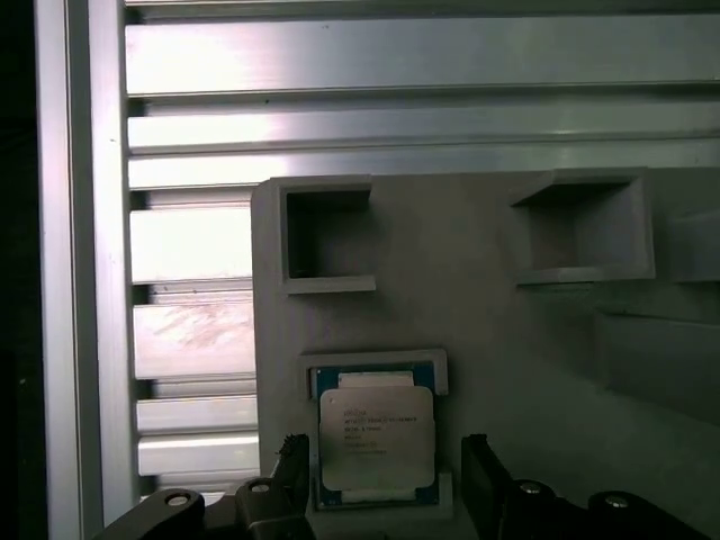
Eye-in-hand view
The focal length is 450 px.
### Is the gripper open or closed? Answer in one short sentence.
The gripper is open.

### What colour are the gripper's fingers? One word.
Black

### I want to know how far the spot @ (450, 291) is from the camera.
0.183 m

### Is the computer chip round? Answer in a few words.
No, it's roughly square.

